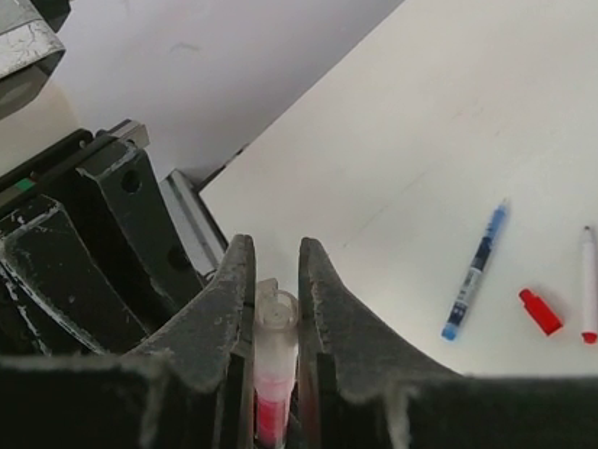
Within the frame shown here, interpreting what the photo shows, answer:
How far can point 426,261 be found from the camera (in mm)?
477

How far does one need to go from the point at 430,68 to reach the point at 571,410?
59.1cm

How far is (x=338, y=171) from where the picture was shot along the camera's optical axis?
584 mm

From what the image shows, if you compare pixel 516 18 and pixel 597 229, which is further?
pixel 516 18

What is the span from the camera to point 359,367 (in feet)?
0.238

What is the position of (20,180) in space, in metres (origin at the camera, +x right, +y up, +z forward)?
(-0.088, 0.014, 0.175)

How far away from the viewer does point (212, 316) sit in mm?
94

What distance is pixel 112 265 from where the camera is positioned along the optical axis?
7.67 inches

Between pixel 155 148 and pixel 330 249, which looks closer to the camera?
pixel 330 249

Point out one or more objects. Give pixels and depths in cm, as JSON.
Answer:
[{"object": "pale translucent pen cap", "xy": [278, 326], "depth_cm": 13.5}, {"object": "loose red cap", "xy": [539, 312], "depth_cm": 39.7}, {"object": "red pen", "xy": [587, 283], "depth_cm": 39.2}]

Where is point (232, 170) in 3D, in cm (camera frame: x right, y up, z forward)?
(-8.1, 6.6, 68.2)

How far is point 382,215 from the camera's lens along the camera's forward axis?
1.722 feet

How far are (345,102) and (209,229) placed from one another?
212 mm

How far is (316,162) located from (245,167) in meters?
0.103

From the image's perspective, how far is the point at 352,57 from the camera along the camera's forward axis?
0.667m

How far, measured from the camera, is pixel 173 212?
705mm

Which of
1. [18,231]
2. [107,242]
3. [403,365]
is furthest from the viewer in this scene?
[107,242]

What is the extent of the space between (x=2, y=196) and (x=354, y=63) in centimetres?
54.5
